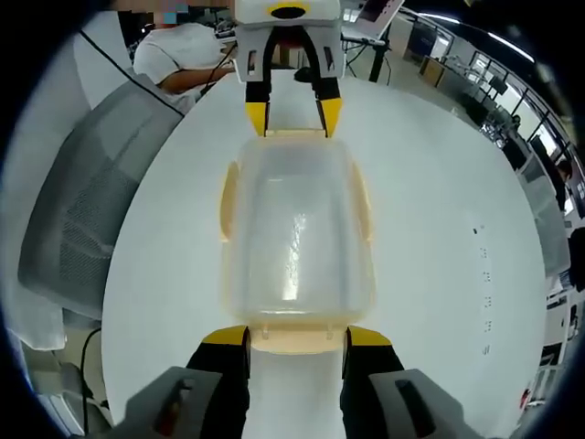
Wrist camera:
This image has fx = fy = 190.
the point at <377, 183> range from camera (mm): 252
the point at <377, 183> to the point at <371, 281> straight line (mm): 141
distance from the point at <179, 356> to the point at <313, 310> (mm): 160
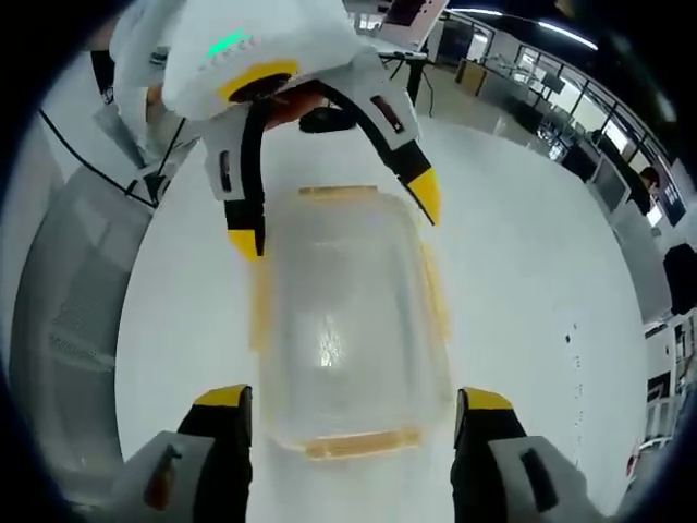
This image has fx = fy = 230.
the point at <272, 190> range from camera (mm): 268
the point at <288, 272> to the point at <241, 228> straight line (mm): 76
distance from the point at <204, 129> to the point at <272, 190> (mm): 178
